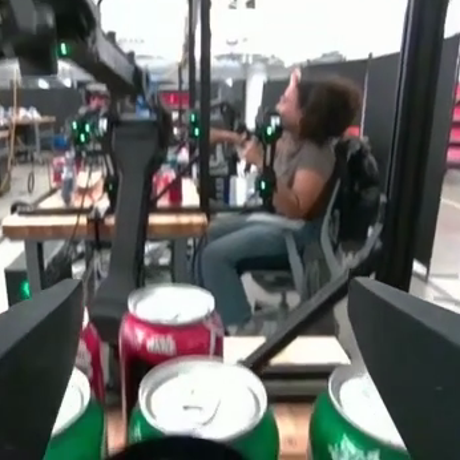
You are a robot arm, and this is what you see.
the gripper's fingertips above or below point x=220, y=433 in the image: above
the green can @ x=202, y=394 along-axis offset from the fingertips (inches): 2.0
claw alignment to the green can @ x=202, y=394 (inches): left: 0.0, then down: 3.0
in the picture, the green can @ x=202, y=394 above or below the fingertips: below
